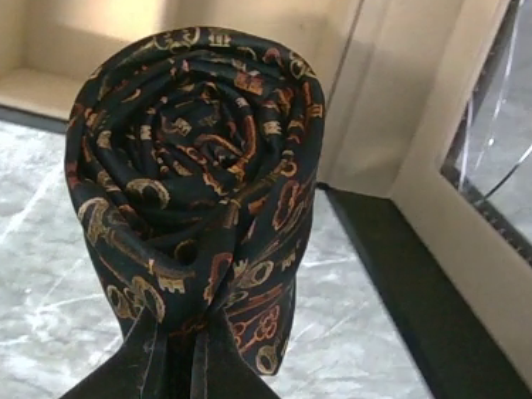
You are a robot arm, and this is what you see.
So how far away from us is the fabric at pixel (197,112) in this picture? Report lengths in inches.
5.7 inches
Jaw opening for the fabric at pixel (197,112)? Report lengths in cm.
5.6 centimetres
